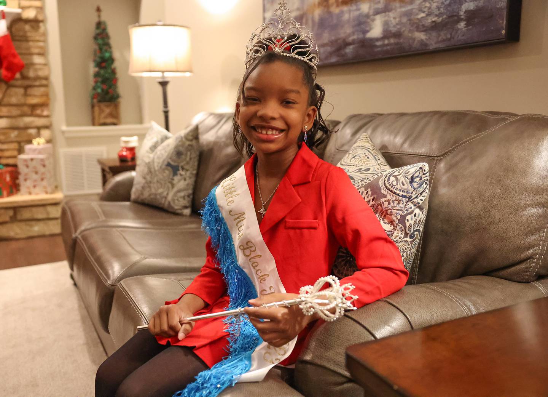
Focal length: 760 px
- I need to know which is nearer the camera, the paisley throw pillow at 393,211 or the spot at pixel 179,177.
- The paisley throw pillow at 393,211, by the look of it.
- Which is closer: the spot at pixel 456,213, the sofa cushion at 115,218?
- That would be the spot at pixel 456,213.
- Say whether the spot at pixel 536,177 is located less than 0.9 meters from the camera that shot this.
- no
